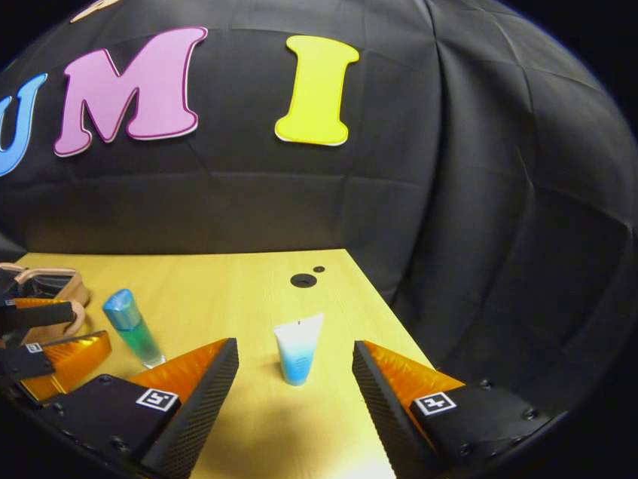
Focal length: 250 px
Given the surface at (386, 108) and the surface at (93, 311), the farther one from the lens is the surface at (386, 108).
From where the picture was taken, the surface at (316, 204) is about 0.540 metres away.
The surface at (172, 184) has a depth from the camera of 0.412 metres.
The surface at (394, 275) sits 0.731 metres from the camera.
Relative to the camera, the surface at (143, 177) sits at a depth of 0.379 metres.
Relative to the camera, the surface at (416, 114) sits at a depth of 0.497 metres.
